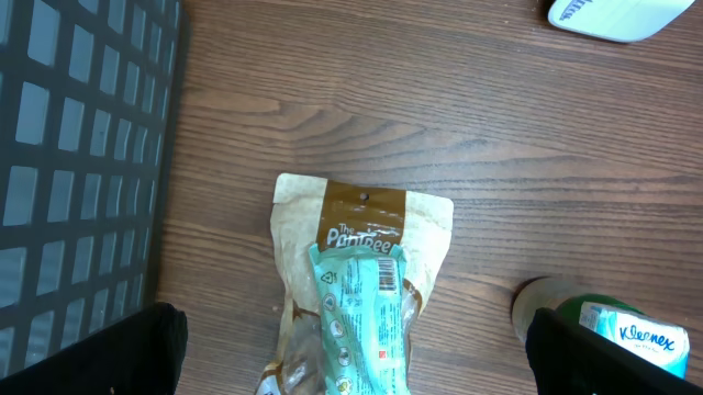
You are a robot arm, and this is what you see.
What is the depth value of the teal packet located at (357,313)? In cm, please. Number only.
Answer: 26.3
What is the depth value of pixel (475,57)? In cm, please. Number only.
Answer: 31.5
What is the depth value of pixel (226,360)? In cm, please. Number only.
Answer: 31.6
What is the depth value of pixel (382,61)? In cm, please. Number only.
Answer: 31.7
